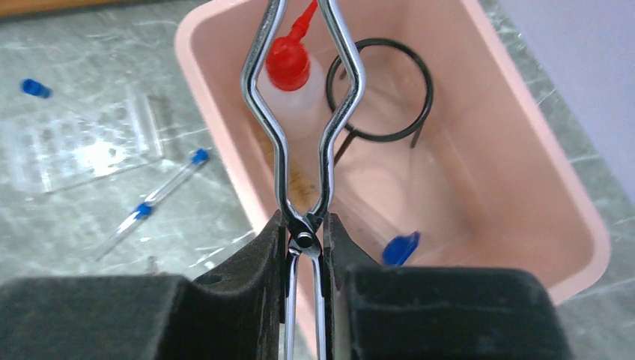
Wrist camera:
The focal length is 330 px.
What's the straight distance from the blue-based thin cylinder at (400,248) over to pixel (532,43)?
Roughly 0.297 metres in a straight line.
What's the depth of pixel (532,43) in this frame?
Looks like 0.385 metres.
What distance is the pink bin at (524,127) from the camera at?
Roughly 0.232 metres.
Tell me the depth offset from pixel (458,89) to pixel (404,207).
0.075 metres more distance.
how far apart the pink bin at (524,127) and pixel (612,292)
Looks like 0.273 metres.
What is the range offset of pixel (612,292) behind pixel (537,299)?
0.326 metres farther.
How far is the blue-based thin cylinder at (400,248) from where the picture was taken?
Somewhere near 0.309 metres.
